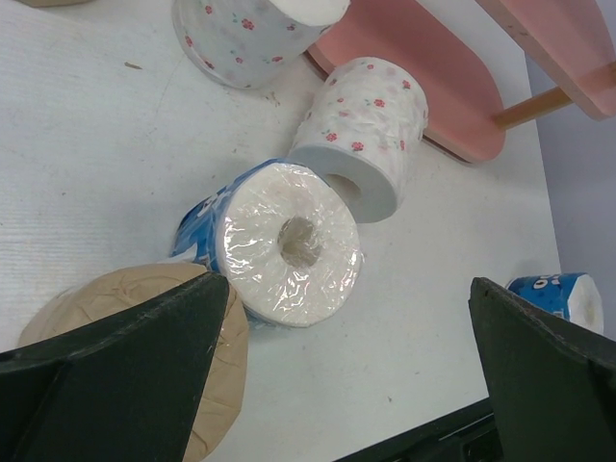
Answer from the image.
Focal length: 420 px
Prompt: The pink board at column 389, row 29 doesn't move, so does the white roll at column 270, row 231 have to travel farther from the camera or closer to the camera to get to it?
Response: Farther

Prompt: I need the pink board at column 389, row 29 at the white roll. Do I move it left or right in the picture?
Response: Left

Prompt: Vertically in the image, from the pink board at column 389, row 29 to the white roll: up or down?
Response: Down

